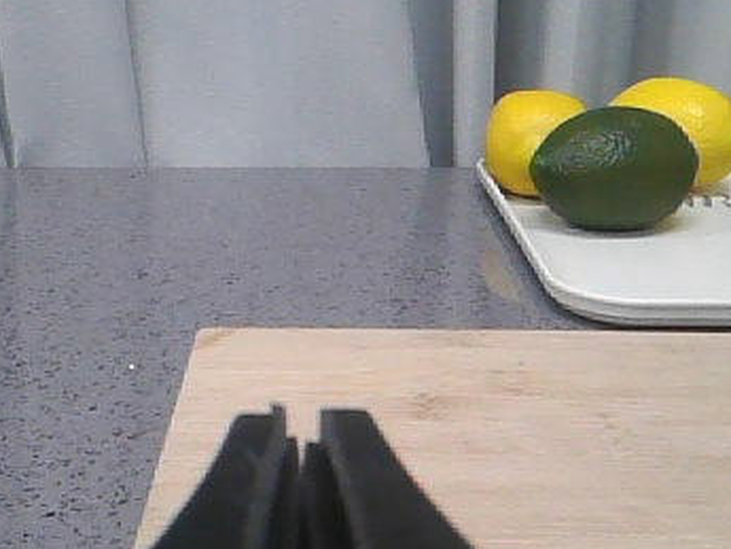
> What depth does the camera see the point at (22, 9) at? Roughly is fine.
64 centimeters
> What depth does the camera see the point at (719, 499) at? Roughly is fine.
29 centimeters
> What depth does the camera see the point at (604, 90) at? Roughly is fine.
74 centimeters
